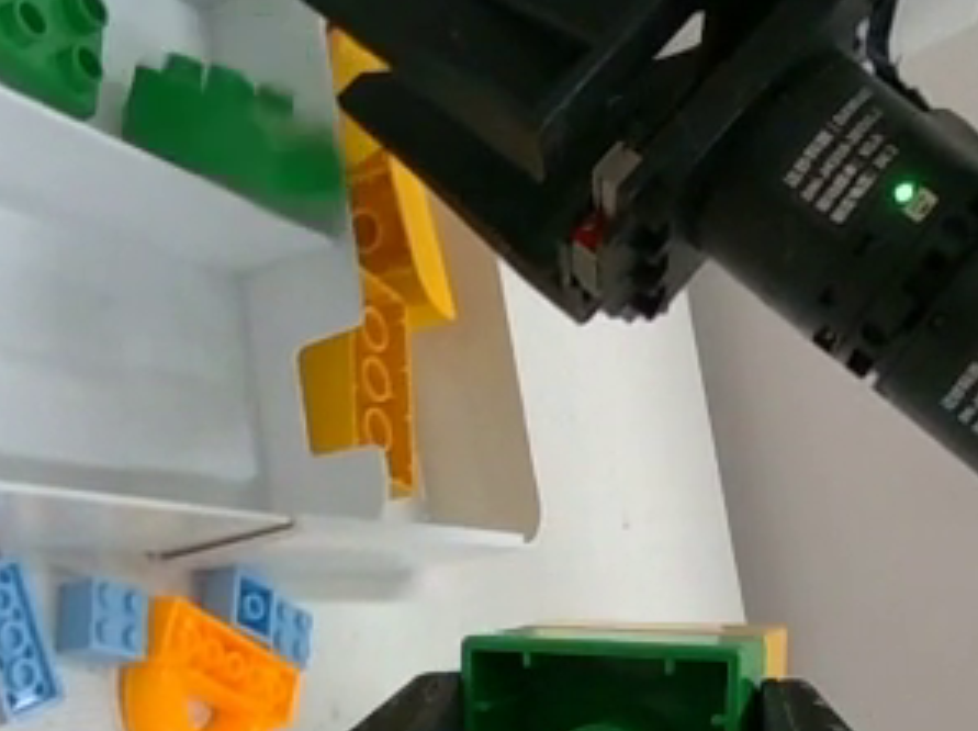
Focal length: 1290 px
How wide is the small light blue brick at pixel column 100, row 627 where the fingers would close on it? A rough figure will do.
2 centimeters
